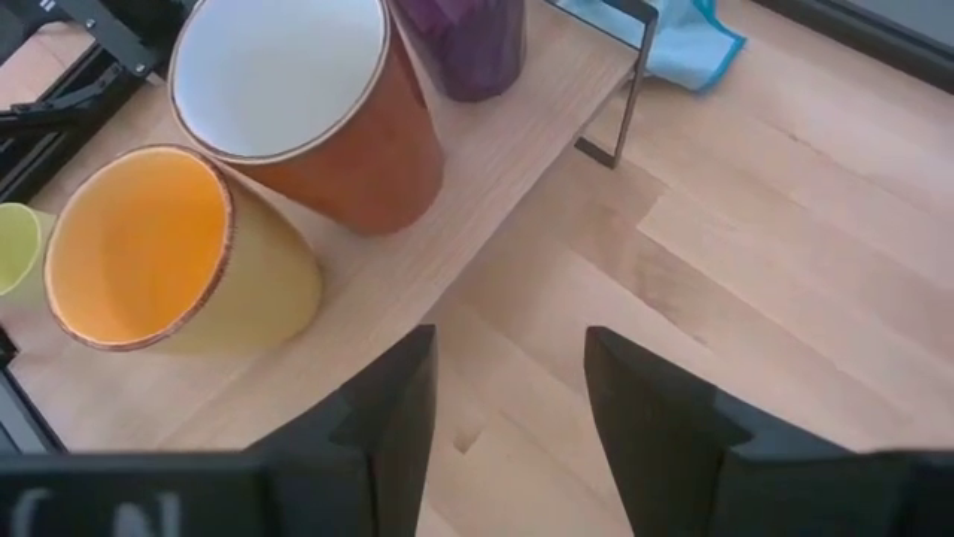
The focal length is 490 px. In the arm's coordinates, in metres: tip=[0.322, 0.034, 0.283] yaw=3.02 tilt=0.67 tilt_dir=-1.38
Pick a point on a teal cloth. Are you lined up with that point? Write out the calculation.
Teal cloth: pixel (696, 45)
Going straight down, the gripper lands at: (577, 389)
Gap right in the image ≈ 0.118 m
Gap up in the image ≈ 0.294 m
Image right, in the arm's axes = (cos(yaw), sin(yaw)) = (cos(3.02), sin(3.02)) = (-0.993, 0.121)
Image up, in the arm's axes = (-sin(yaw), cos(yaw)) = (-0.121, -0.993)
Move = gap right × image right + gap up × image up = 0.118 × (-0.993, 0.121) + 0.294 × (-0.121, -0.993) = (-0.153, -0.278) m
Goal = tip + move = (0.322, 0.034) + (-0.153, -0.278) = (0.169, -0.244) m
Length of the move = √((-0.153)² + (-0.278)²) = 0.317 m
Lined up (within 0.02 m)? 0.317 ≥ 0.02, so no
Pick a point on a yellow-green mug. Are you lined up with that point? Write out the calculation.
Yellow-green mug: pixel (181, 275)
Going straight down, the gripper lands at: (577, 389)
Gap right in the image ≈ -0.189 m
Gap up in the image ≈ 0.051 m
Image right, in the arm's axes = (cos(yaw), sin(yaw)) = (cos(3.02), sin(3.02)) = (-0.993, 0.121)
Image up, in the arm's axes = (-sin(yaw), cos(yaw)) = (-0.121, -0.993)
Move = gap right × image right + gap up × image up = -0.189 × (-0.993, 0.121) + 0.051 × (-0.121, -0.993) = (0.182, -0.074) m
Goal = tip + move = (0.322, 0.034) + (0.182, -0.074) = (0.504, -0.040) m
Length of the move = √(0.182² + (-0.074)²) = 0.196 m
Lined up (within 0.02 m)? 0.196 ≥ 0.02, so no
